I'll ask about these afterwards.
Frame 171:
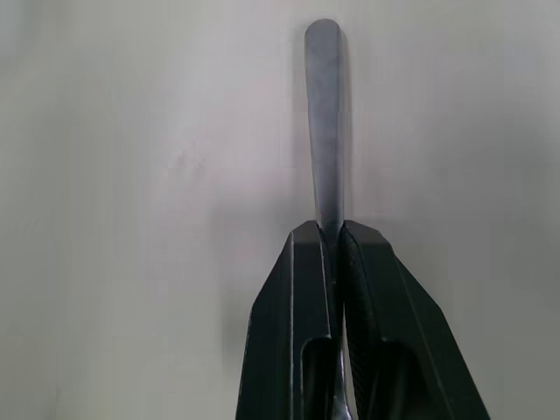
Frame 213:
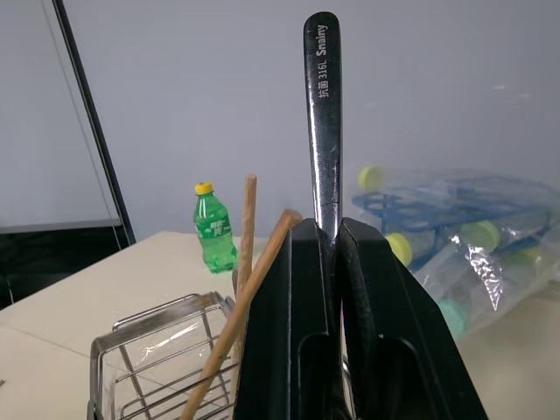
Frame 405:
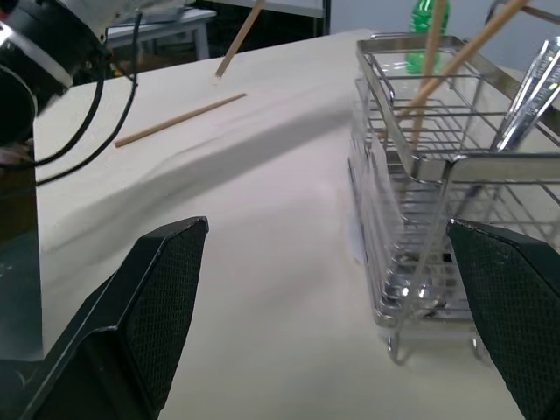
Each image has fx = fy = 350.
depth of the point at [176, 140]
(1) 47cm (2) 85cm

1

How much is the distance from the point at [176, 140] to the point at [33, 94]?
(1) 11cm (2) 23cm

2

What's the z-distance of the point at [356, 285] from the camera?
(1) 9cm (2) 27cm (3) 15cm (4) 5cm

2

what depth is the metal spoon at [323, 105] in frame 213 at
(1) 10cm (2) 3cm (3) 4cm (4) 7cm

1

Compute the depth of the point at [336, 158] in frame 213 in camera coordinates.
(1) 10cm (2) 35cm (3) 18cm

1

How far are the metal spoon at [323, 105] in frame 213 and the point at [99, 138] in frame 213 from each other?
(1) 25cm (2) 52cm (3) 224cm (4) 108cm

4

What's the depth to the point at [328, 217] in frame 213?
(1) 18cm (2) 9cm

2

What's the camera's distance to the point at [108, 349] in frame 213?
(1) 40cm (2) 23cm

2

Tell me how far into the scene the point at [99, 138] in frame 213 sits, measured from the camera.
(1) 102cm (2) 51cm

1

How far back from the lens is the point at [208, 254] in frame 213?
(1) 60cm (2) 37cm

1

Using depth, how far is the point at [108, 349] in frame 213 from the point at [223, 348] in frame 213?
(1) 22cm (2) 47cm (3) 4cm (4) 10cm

4

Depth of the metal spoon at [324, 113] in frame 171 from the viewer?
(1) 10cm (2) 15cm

1

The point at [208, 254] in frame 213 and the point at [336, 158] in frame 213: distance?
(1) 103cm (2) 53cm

2

